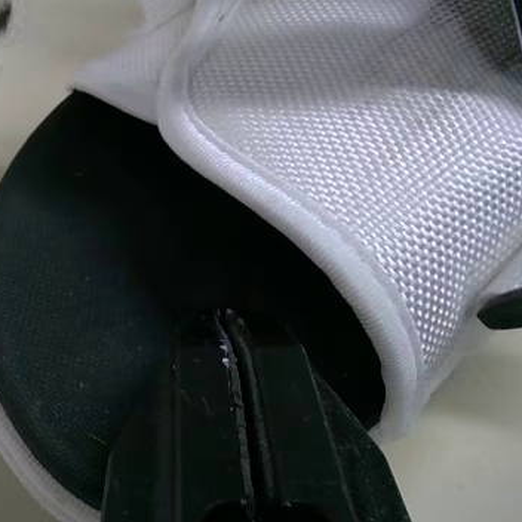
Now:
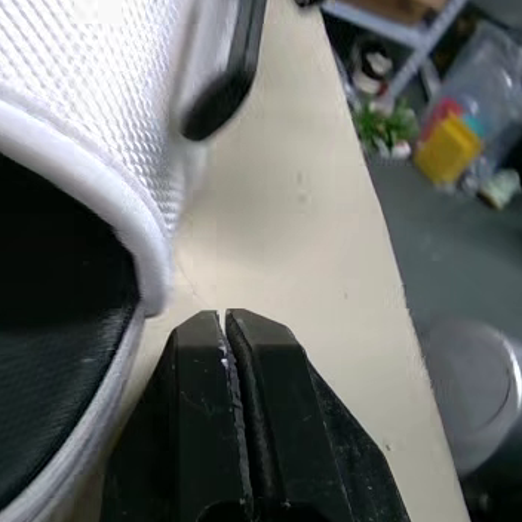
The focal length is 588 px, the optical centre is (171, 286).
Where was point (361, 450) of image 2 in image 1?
on the gripper
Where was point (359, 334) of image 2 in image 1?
out of view
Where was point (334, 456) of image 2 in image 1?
on the gripper
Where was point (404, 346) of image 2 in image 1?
out of view
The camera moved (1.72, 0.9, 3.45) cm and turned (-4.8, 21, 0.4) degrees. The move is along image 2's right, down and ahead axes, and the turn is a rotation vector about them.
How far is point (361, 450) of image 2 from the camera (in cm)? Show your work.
Same point in image 1: it moves with the camera, so can't triangulate
Depth ≈ 6.5 cm
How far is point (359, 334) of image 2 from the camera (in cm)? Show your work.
Same point in image 1: out of view, so can't triangulate
Depth ≈ 12.7 cm
